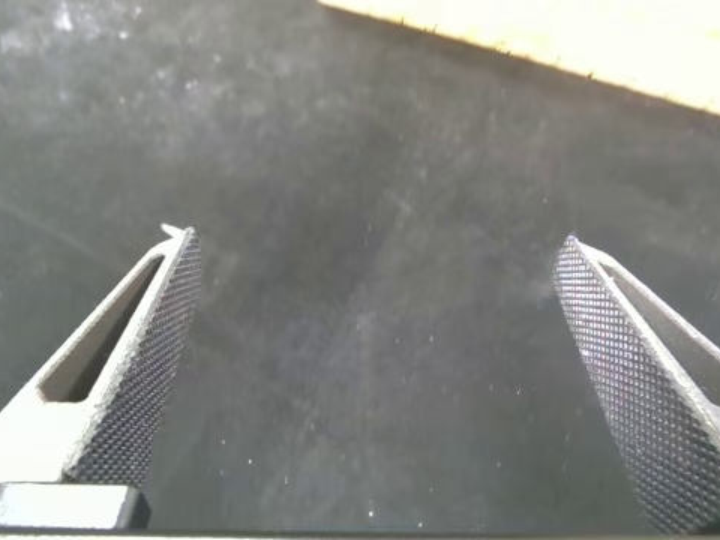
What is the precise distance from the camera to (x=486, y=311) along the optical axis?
0.30m

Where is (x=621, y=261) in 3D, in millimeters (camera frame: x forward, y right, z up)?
(316, 167, 5)

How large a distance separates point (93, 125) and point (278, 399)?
0.28 metres

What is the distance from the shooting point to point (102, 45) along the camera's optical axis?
42.9cm

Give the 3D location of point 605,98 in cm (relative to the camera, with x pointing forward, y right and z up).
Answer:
(39.5, 19.5, 13.7)

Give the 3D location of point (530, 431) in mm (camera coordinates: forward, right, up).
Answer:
(265, 92, -87)

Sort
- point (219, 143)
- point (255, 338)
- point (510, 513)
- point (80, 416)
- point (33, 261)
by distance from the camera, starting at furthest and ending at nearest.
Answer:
point (219, 143) → point (33, 261) → point (255, 338) → point (510, 513) → point (80, 416)

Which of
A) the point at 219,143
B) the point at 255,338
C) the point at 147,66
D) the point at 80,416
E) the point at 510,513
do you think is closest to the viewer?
the point at 80,416

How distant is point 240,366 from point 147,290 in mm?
189

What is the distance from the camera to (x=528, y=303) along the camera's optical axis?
0.989 ft

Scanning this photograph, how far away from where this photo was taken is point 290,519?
24.6cm

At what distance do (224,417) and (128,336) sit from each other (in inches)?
7.64

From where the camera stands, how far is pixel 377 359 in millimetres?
285

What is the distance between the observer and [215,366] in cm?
28.5

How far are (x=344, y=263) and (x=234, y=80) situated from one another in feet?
0.66

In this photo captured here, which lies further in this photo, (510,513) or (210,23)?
(210,23)

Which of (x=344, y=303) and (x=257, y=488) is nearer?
(x=257, y=488)

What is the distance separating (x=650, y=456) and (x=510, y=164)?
0.29 m

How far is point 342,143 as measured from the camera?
0.37 meters

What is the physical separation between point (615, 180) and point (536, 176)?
0.183 ft

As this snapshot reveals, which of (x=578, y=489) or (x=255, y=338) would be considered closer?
(x=578, y=489)

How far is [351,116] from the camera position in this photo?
0.38 meters

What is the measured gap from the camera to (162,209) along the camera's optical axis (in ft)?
1.12
